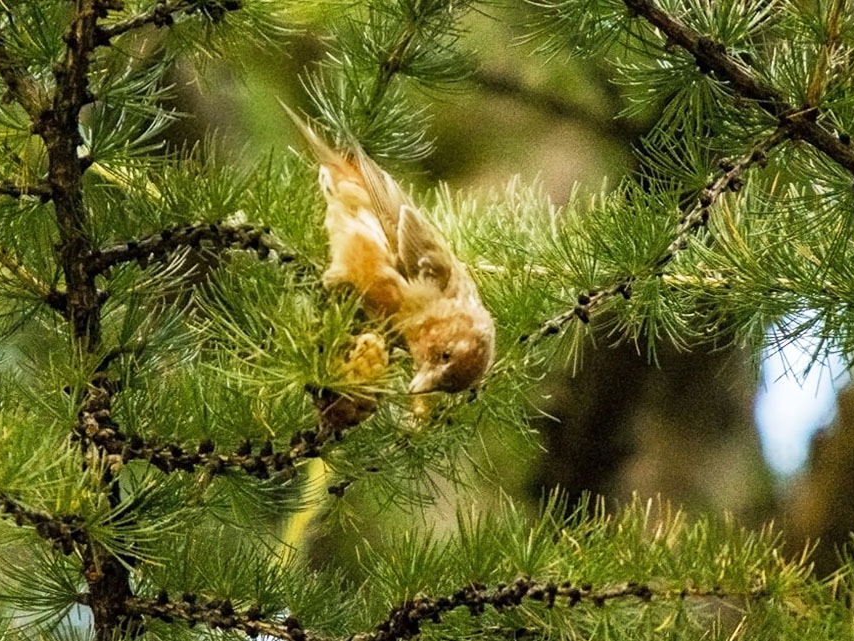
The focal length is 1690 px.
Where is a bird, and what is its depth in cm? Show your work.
Position in the image: (402, 269)
Endpoints: (282, 103), (476, 383)
Apparent size = √((476 - 282)² + (383 - 103)²) = 341 px
True size ≈ 15.0 cm
Distance = focal length · true size / apparent size = 1690 · 15.0 / 341 = 74.3 cm
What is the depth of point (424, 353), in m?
0.73
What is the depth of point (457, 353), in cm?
72.8
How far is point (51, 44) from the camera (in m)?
0.75
